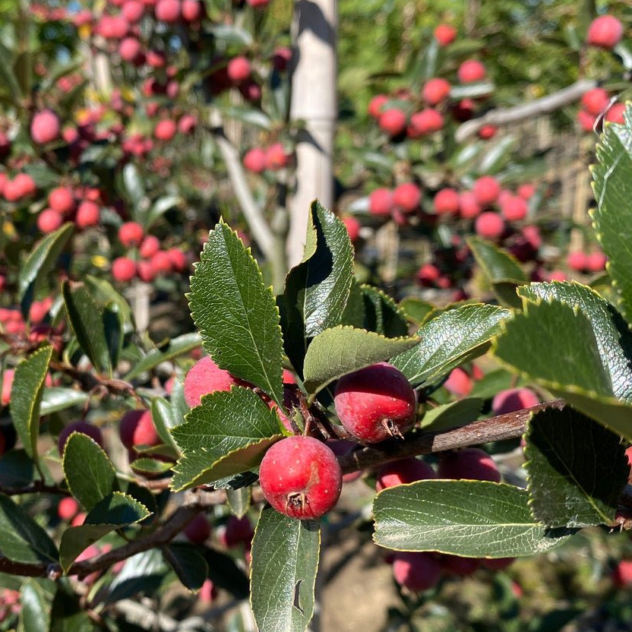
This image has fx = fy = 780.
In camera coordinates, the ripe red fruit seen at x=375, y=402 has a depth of 0.154 m.
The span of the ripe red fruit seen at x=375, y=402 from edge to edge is 0.017 m.
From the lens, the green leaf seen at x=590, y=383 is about 0.119 m away.
